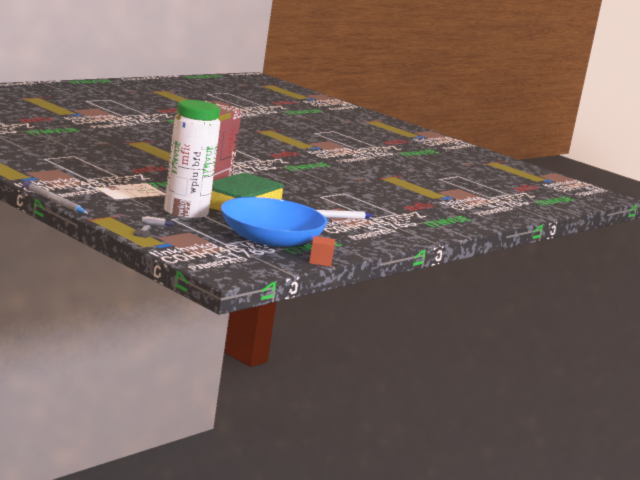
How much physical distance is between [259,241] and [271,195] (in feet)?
0.61

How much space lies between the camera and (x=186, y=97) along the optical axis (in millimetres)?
2411

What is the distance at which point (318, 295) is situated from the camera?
402.7 cm

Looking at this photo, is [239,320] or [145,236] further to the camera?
[239,320]

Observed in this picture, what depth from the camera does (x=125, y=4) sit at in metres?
2.44

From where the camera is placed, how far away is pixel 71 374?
8.694ft

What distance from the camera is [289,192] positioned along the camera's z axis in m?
1.89

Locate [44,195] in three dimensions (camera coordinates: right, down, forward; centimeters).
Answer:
(-36.8, -5.9, 168.6)

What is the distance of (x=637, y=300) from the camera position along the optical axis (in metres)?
4.47

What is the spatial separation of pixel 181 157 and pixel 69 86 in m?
0.77

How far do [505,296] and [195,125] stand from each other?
9.140 ft

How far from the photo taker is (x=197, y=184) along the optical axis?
1.67 metres

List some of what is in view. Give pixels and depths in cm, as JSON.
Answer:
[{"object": "jar", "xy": [192, 160], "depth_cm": 165.8}, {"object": "bowl", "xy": [273, 218], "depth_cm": 171.5}]

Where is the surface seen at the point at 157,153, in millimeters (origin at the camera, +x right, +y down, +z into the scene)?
(-257, -137, 1991)

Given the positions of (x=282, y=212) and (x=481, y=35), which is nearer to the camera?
(x=282, y=212)

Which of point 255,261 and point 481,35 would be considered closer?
point 255,261

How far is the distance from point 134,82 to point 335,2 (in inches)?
105.60

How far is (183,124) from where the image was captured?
1.65 m
